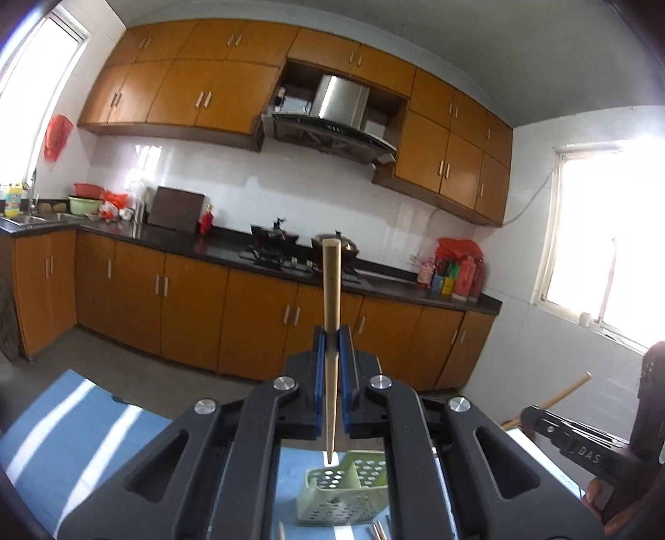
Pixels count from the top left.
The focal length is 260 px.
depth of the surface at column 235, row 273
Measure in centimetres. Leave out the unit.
127.6
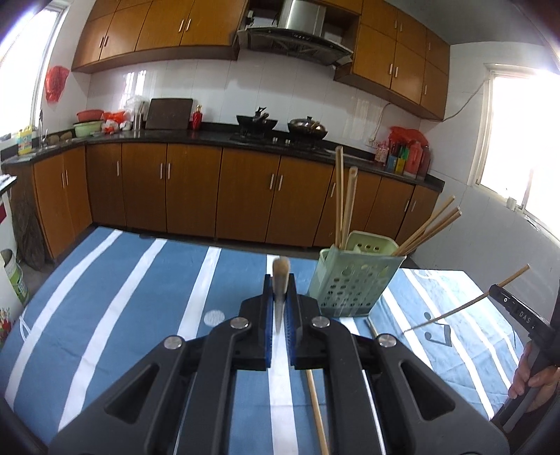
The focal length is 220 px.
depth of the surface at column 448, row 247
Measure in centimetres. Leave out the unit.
148.2
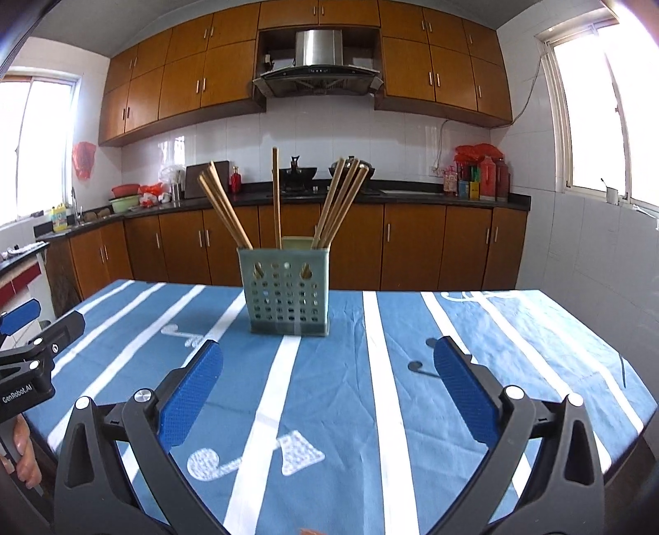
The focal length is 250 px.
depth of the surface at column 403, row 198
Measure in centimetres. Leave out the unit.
146.1
